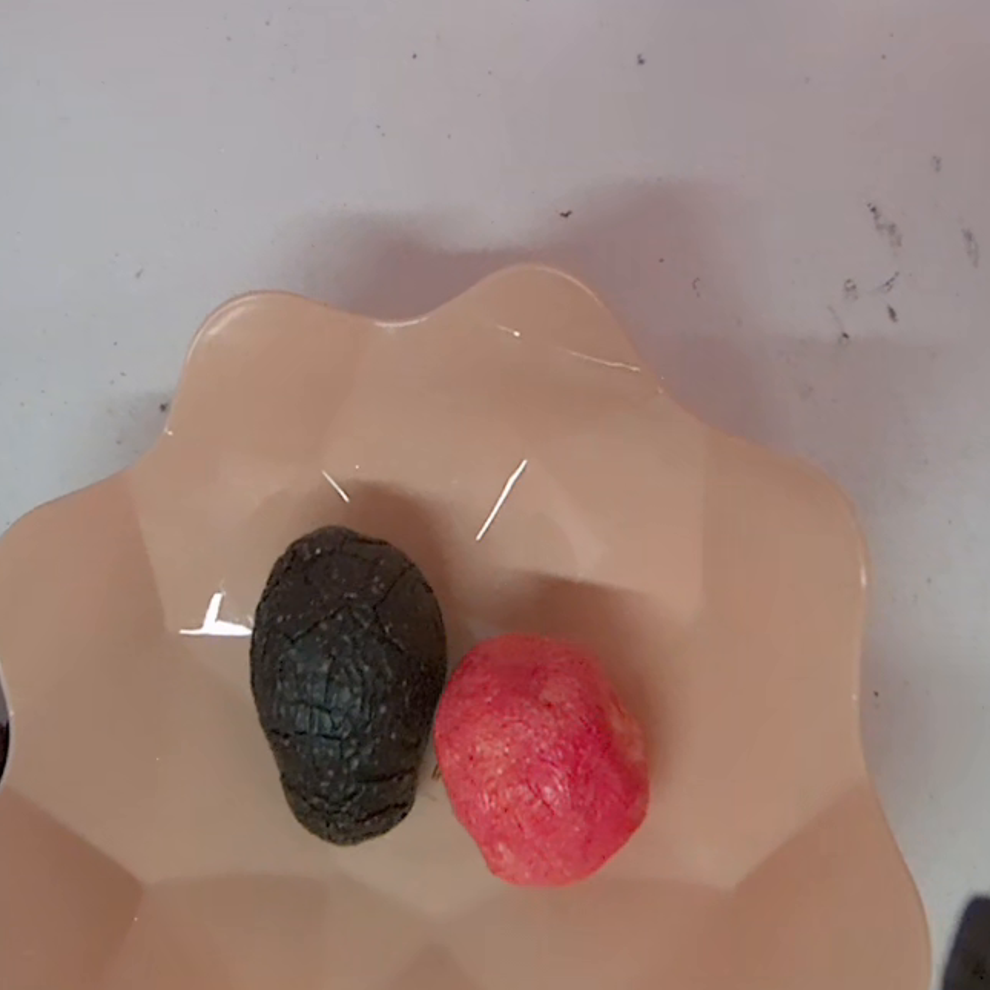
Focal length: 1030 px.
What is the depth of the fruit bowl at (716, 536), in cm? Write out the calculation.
Real size ≈ 23.9 cm
Opposite edges: (3, 780), (872, 780)
Apparent size = 872 - 3 = 869 px
Depth = focal length * real size / apparent size = 1030 * 23.9 / 869 = 28.3 cm
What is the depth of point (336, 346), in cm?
32.8
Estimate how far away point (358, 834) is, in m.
0.295
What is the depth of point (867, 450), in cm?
33.4
